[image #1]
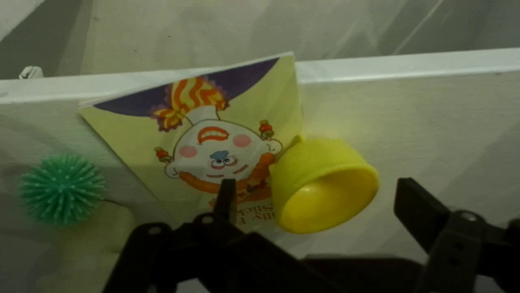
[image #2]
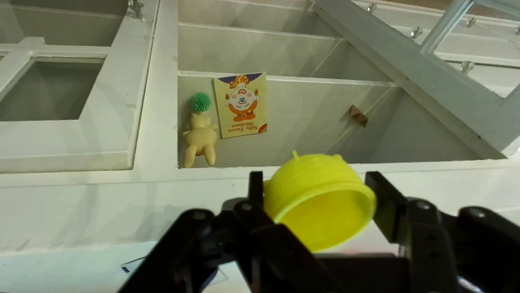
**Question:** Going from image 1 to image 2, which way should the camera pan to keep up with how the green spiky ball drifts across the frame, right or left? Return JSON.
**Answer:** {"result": "right"}

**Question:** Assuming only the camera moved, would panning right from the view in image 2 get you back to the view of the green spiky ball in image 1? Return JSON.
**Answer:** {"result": "yes"}

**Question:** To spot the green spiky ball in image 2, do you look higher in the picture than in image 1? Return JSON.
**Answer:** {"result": "yes"}

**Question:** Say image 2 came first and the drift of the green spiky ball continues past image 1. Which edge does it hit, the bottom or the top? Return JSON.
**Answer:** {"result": "the bottom"}

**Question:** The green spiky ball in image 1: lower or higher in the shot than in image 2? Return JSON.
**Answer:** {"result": "lower"}

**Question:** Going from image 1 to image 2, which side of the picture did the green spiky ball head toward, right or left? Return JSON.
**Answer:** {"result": "right"}

